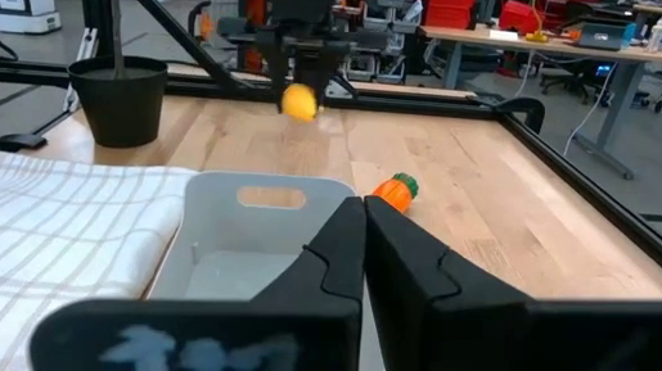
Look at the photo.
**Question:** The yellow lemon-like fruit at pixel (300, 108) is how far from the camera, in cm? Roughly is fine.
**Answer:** It's 43 cm away.

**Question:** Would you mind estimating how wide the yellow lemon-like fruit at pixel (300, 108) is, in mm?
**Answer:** About 38 mm.

